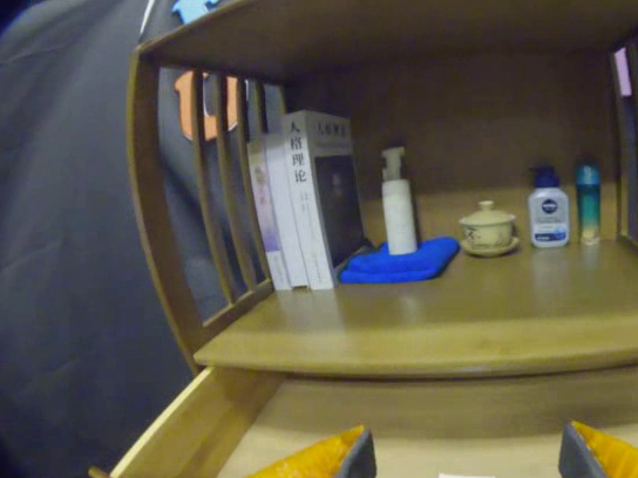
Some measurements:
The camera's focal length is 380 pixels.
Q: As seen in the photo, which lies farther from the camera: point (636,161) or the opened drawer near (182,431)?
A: It's point (636,161).
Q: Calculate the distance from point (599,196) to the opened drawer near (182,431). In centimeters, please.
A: About 66.1cm.
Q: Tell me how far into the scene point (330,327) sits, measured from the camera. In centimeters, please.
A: The depth is 38.9cm.
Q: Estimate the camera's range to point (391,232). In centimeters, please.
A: 58.0cm, roughly.
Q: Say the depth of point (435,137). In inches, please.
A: Roughly 22.2in from the viewpoint.
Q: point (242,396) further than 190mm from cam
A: Yes
